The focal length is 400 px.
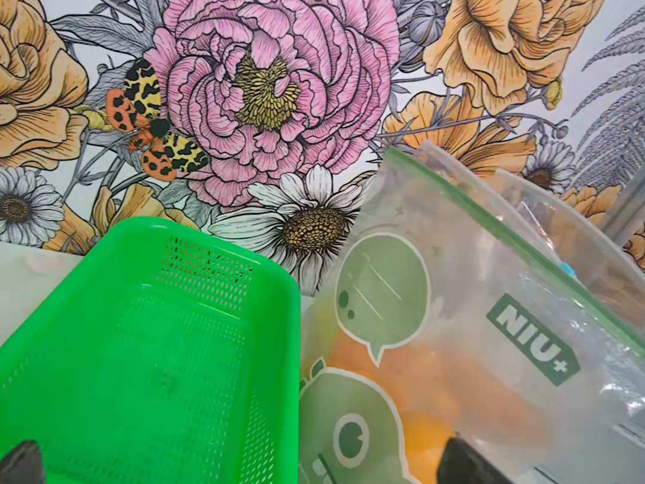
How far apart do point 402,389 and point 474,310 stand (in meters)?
0.092

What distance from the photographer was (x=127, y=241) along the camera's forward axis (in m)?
0.499

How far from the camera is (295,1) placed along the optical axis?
0.496 m

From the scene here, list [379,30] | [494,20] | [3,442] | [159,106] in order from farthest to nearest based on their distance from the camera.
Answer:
[494,20]
[379,30]
[159,106]
[3,442]

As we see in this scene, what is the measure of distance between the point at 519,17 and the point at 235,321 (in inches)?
22.15

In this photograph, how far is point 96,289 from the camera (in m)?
0.425

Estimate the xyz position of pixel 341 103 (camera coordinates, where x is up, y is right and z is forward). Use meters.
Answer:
(0.183, 0.021, 0.583)

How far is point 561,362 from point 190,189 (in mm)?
457

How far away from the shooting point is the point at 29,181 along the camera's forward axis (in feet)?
1.553

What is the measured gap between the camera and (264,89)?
0.533 meters

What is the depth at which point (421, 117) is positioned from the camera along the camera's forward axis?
0.639 m

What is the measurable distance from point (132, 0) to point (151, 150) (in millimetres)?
169

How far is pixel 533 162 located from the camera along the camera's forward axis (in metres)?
0.758

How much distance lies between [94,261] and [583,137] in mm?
786

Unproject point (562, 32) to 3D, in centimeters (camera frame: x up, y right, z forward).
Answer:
(28.2, 33.3, 65.0)

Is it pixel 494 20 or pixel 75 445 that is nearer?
pixel 75 445

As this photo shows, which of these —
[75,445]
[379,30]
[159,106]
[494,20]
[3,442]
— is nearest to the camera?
[3,442]

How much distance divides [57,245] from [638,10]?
0.903m

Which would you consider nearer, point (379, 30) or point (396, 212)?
point (396, 212)

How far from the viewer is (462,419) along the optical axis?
14.51 inches

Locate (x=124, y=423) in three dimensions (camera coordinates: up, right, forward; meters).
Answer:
(-0.175, -0.203, 0.385)

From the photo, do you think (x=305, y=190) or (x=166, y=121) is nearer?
(x=166, y=121)

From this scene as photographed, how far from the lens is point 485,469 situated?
90 millimetres
